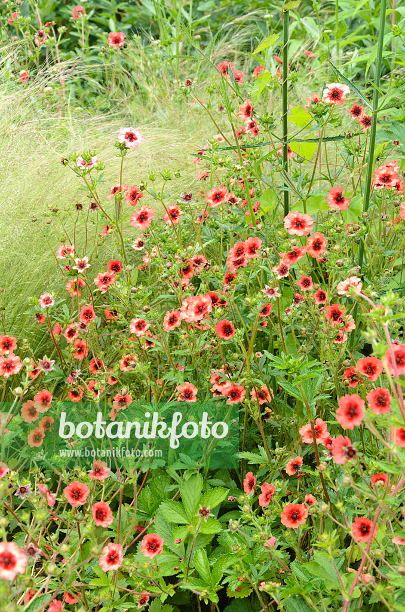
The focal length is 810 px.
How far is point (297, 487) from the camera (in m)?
0.816
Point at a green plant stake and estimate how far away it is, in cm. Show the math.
Pixel: (284, 107)
Opposite edges: (284, 10), (284, 216)
Span in pixels = 216 − 10 = 206 px
True span ≈ 24.7 cm
Distance from the camera = focal length × true span / span in pixels = 810 × 24.7 / 206 = 97.1 cm
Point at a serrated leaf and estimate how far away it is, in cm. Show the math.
Pixel: (192, 494)
Opposite edges: (190, 521), (195, 474)
Span in pixels = √((195 − 190)² + (521 − 474)²) = 47 px
True span ≈ 4.8 cm
Distance from the camera = focal length × true span / span in pixels = 810 × 4.8 / 47 = 82.7 cm
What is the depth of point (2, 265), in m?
1.079
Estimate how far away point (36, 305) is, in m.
0.918
